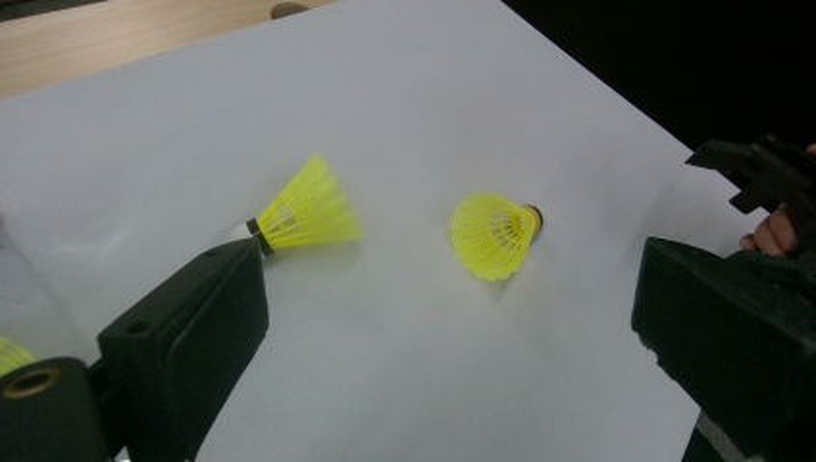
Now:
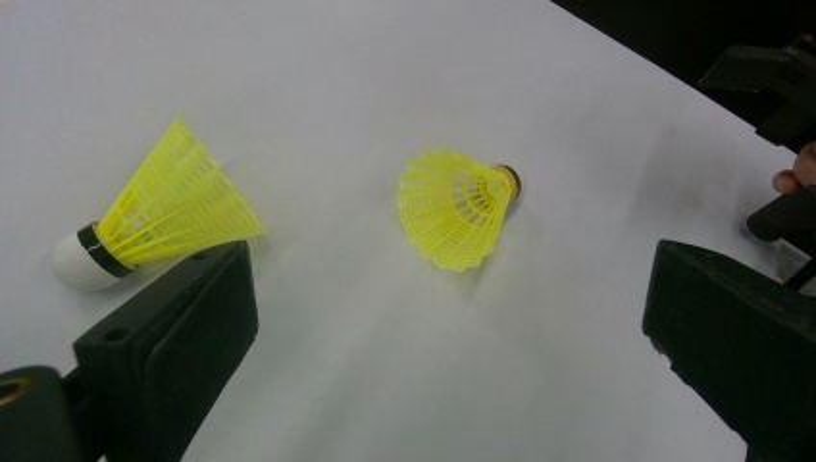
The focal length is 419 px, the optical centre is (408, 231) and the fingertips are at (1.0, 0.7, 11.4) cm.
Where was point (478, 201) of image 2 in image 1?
[509, 230]
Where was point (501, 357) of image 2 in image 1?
[516, 348]
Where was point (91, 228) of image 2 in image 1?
[255, 220]
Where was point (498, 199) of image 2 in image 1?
[524, 230]
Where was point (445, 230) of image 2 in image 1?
[483, 249]
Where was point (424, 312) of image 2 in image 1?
[463, 308]
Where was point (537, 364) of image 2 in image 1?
[543, 357]
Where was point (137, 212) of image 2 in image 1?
[287, 215]
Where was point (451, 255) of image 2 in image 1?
[486, 268]
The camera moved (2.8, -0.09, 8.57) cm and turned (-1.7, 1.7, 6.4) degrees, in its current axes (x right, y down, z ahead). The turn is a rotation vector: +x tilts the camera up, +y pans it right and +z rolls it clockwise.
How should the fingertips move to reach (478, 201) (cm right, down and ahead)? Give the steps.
Same point in image 1: (509, 230)
Lens distortion: small
Corrected for the turn = (509, 230) rotated by (1.7, -1.7, -6.4) degrees = (495, 207)
Shift in x = 495 - 478 = 17 px
Pixels from centre = 495 - 408 = 87 px
Depth = (focal length * move right - pixels from centre * move ahead) / shift = (419 * 2.8 - 87 * 8.57) / 17 = (1173.2 - 745.59) / 17 = 427.61 / 17 = 25.2 cm
Right of the camera = (x - centre x) * depth / focal length = (478 - 408) * 25.2 / 419 = 4.2 cm
Down from the camera = (y - centre y) * depth / focal length = (201 - 231) * 25.2 / 419 = -1.8 cm
From the fingertips = (right, down, depth) - fingertips = (4.2, -1.8, 25.2) - (1.0, 0.7, 11.4) = (3.2, -2.5, 13.8) cm
Between the fingers? no
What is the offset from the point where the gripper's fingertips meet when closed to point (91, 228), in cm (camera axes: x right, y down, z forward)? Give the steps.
Same point in image 1: (255, 220)
Lens distortion: small
Corrected for the turn = (255, 220) rotated by (1.7, -1.7, -6.4) degrees = (240, 225)
Shift in x = 240 - 91 = 149 px
Pixels from centre = 240 - 408 = -168 px
Depth = (focal length * move right - pixels from centre * move ahead) / shift = (419 * 2.8 - (-168) * 8.57) / 149 = (1173.2 - (-1439.76)) / 149 = 2612.96 / 149 = 17.5 cm
Right of the camera ~ -13.4 cm
Down from the camera ~ -0.1 cm
From the fingertips = (right, down, depth) - fingertips = (-13.4, -0.1, 17.5) - (1.0, 0.7, 11.4) = (-14.4, -0.8, 6.1) cm
Between the fingers? no
